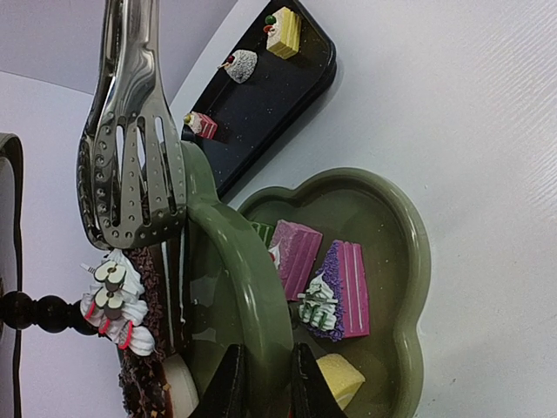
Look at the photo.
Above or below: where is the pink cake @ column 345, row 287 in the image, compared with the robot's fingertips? The pink cake @ column 345, row 287 appears above the robot's fingertips in the image.
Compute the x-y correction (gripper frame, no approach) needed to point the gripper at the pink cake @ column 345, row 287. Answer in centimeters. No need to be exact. It's 5 cm to the right and 5 cm down.
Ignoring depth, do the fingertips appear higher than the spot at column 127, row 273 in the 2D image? No.
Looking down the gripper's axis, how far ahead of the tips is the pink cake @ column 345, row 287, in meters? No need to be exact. The pink cake @ column 345, row 287 is 0.09 m ahead.
